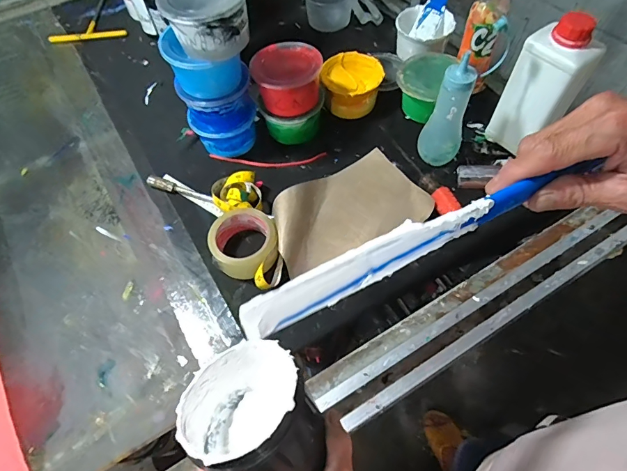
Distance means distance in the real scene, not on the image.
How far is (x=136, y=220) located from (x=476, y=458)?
0.770 meters

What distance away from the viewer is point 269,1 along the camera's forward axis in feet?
3.226

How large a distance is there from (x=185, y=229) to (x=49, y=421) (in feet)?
1.009

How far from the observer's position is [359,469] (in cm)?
112.9

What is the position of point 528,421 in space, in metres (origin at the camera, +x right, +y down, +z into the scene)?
(0.663, 0.573, 1.210)

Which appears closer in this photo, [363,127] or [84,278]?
[84,278]

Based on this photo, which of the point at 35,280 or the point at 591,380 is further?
the point at 591,380

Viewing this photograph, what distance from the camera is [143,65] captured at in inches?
33.97

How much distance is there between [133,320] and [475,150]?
0.622 m

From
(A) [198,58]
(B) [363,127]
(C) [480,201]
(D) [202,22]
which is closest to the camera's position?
(C) [480,201]

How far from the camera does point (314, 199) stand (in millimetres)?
625

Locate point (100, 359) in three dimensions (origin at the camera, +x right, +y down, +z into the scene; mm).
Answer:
(-290, 168, 534)

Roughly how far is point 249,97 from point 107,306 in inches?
15.82

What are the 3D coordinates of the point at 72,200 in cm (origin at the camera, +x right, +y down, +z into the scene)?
(-41.4, -6.1, 67.5)

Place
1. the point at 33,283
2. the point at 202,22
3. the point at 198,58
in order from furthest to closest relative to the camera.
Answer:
the point at 33,283 → the point at 198,58 → the point at 202,22

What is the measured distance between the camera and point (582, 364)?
1.280 m

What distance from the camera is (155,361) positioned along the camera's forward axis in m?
0.528

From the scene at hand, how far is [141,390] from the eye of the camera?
509 millimetres

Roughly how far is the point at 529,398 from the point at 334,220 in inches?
41.49

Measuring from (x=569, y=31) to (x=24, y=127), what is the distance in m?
0.959

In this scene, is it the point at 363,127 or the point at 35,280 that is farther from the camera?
the point at 363,127

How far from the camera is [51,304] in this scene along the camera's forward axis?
0.578 meters

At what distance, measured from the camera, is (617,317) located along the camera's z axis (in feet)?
4.322
